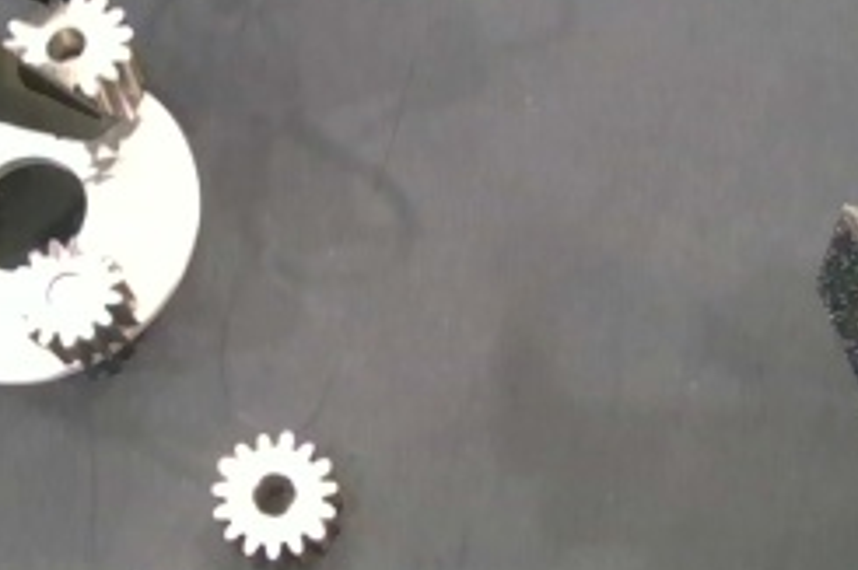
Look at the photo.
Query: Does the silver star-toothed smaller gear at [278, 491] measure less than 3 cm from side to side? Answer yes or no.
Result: no
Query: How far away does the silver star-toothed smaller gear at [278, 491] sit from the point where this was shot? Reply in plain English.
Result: Approximately 39.0 cm.
